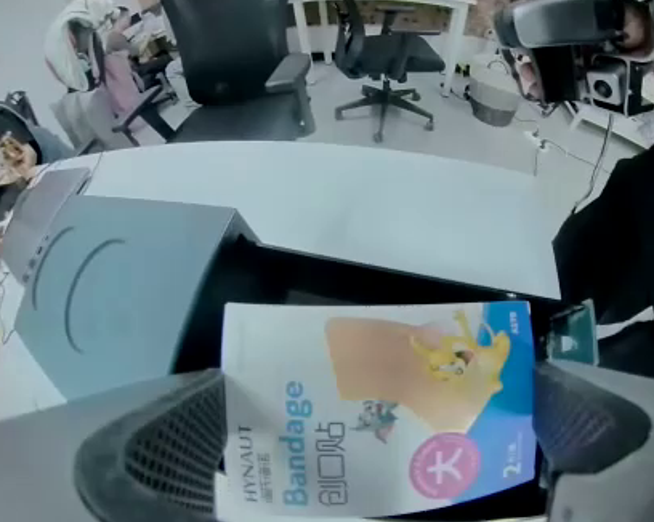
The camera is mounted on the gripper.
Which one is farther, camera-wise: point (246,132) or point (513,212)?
point (246,132)
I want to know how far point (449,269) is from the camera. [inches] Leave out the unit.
6.8
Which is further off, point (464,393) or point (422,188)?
point (422,188)
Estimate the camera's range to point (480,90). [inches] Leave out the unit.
46.6
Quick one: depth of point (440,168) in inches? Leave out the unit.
8.7
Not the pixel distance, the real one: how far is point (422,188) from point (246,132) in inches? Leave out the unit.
27.8
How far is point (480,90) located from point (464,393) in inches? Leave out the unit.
73.9
